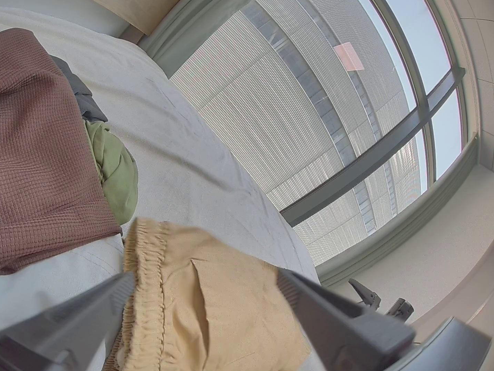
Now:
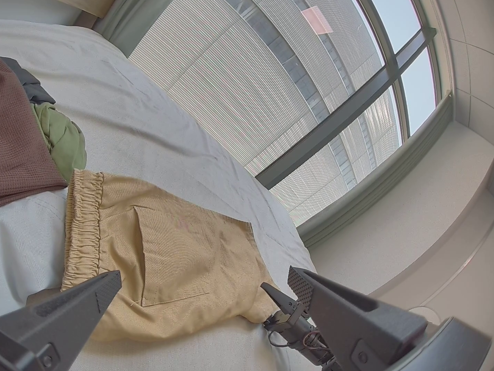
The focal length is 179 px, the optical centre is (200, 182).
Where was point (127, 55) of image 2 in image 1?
[168, 76]
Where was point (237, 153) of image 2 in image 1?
[265, 187]
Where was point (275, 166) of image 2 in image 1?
[299, 205]
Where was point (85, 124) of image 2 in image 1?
[134, 149]
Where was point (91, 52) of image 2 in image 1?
[137, 69]
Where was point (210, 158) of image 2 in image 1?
[244, 193]
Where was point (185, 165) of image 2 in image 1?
[225, 202]
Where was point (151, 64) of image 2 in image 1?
[191, 88]
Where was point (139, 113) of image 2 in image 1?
[183, 140]
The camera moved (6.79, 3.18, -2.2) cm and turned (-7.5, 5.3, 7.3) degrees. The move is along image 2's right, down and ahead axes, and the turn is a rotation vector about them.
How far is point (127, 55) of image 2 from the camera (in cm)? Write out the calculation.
Same point in image 1: (168, 76)
Lens distortion: too large to triangulate
Depth ~ 85.0 cm
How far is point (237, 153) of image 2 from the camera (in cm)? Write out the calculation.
Same point in image 1: (265, 187)
Lens distortion: small
Corrected for the turn = (265, 187) rotated by (7.5, -5.3, -7.3) degrees = (246, 157)
Shift in x = 246 - 237 = 9 px, too small to triangulate
Depth ~ 135.1 cm
